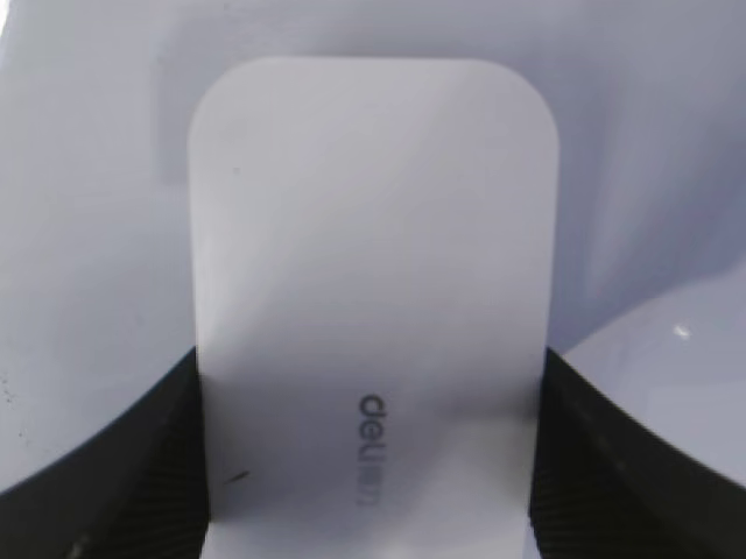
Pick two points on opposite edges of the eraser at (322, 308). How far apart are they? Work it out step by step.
Real size: about 6.1 cm
Edge pixels: (195, 308), (548, 308)
Size in the image = 548 - 195 = 353 px
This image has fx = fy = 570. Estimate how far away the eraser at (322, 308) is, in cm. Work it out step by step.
Depth = focal length * real size / size in the image = 570 * 6.1 / 353 = 9.8 cm
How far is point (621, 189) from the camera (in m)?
0.118
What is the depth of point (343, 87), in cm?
9.4
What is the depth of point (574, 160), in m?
0.115
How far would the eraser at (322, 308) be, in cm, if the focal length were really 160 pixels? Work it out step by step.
Depth = focal length * real size / size in the image = 160 * 6.1 / 353 = 2.8 cm
